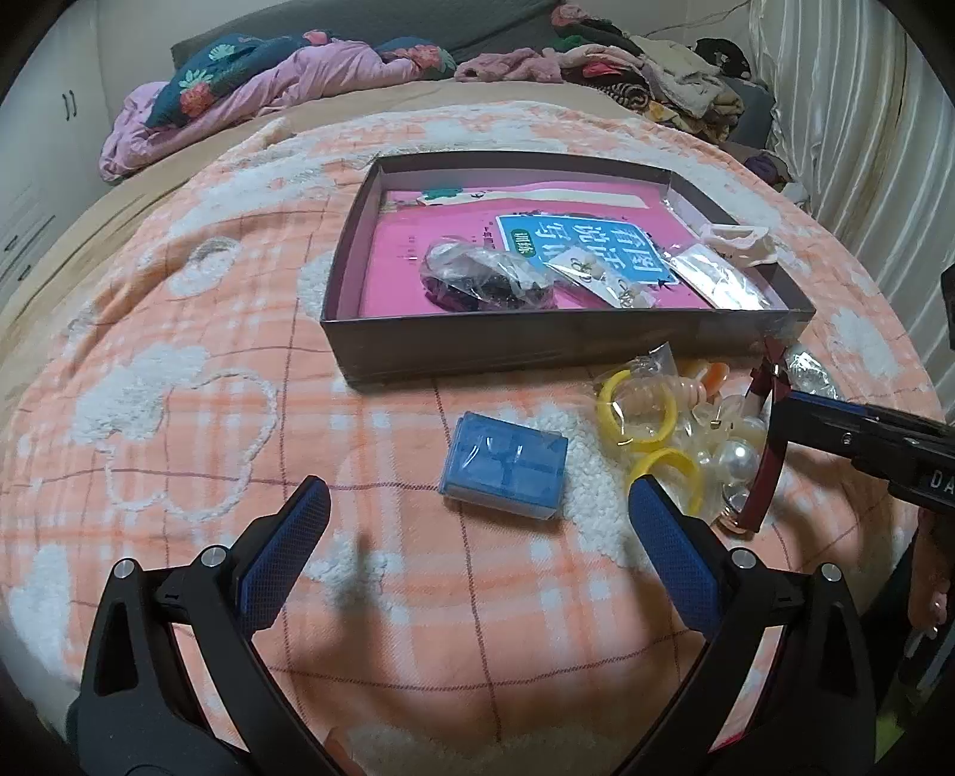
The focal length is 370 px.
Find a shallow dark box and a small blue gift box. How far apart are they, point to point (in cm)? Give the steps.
Shallow dark box: pixel (538, 347), depth ≈ 16.5 cm
Small blue gift box: pixel (505, 472), depth ≈ 12.5 cm
Offset across the image ≈ 5.0 cm
Depth offset = 16.5 − 12.5 = 4.0 cm
Distance = √(offset across the image² + depth offset²) = √(5.0² + 4.0²) = 6.4 cm
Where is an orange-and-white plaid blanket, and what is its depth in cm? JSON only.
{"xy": [179, 418], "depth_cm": 14.9}
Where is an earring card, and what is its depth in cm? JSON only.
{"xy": [603, 281], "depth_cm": 20.5}
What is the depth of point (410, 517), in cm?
13.6
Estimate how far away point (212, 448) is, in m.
0.143
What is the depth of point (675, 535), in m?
0.077
